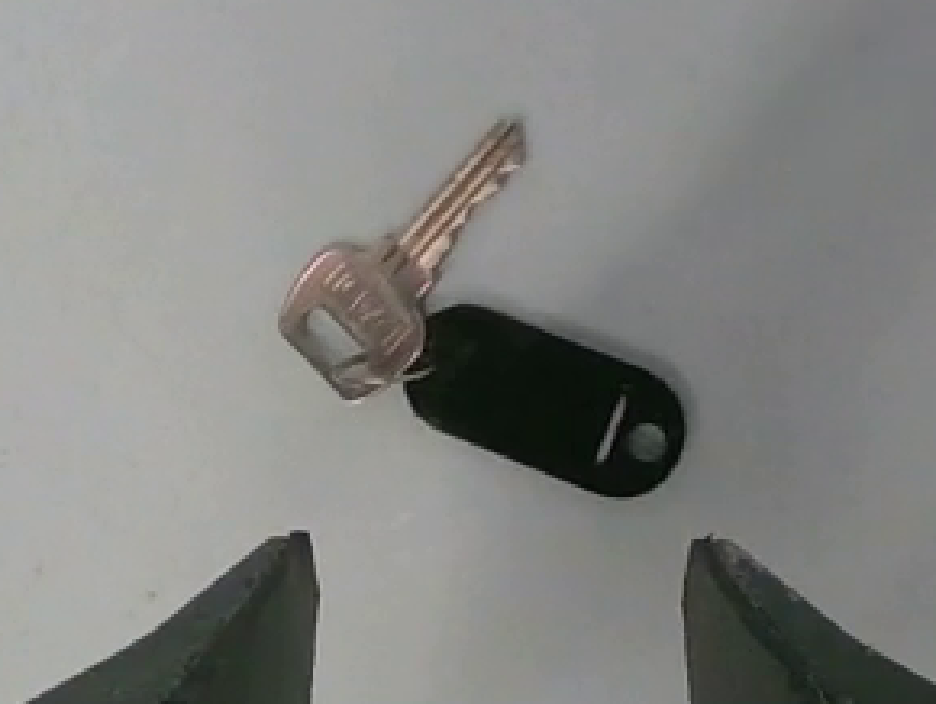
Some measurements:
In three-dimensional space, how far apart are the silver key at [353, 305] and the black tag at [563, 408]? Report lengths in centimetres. 4.1 cm
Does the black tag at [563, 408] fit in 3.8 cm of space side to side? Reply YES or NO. YES
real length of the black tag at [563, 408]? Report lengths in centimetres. 4.6 cm
